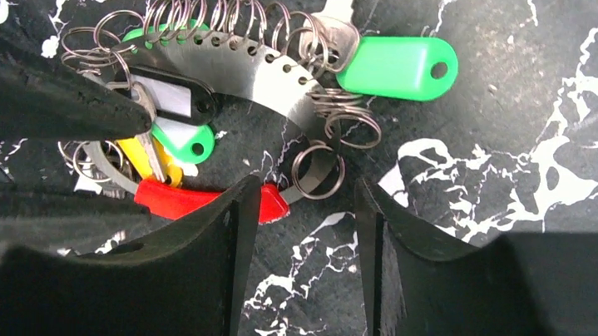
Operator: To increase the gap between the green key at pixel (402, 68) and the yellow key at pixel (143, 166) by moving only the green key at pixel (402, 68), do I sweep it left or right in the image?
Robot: right
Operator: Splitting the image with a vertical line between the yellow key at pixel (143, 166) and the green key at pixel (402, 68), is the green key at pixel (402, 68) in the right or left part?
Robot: right
